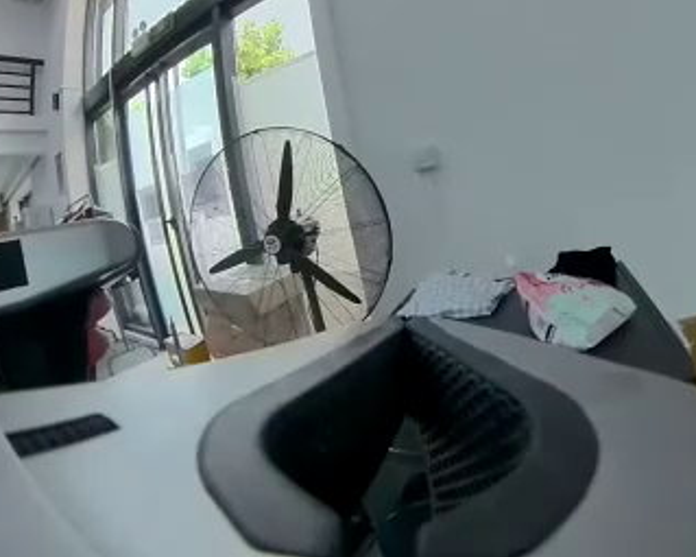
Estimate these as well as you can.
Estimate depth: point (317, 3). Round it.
119 centimetres
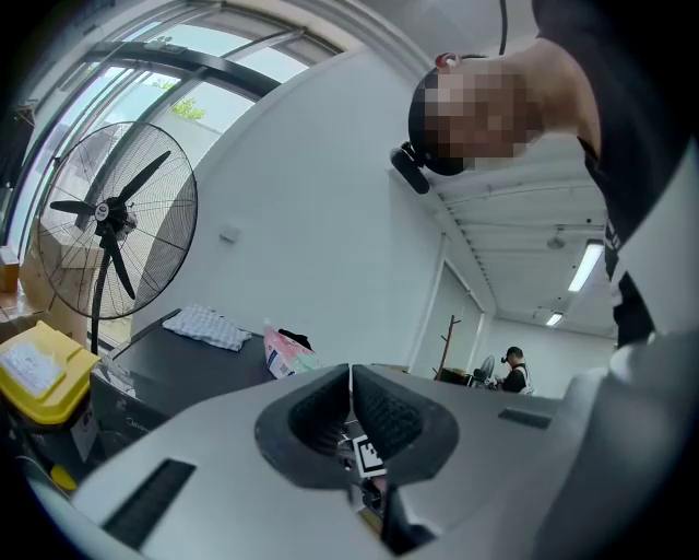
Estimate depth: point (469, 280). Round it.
281 centimetres
